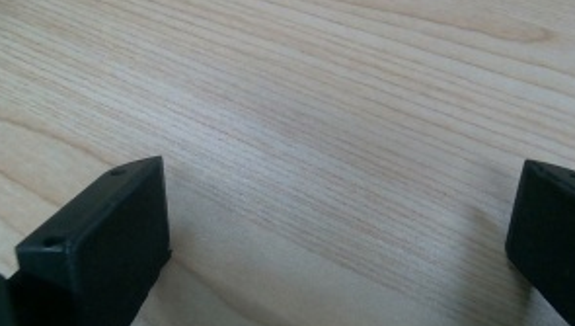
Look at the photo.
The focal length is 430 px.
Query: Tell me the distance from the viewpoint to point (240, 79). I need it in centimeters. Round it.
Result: Around 12 cm
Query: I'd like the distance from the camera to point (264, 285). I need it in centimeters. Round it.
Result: Around 10 cm
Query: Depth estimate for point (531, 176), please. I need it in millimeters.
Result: Around 82 mm
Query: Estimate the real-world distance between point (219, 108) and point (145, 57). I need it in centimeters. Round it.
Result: Around 3 cm
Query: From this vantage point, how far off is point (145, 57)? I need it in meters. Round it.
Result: Around 0.13 m
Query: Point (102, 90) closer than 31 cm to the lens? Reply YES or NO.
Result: YES
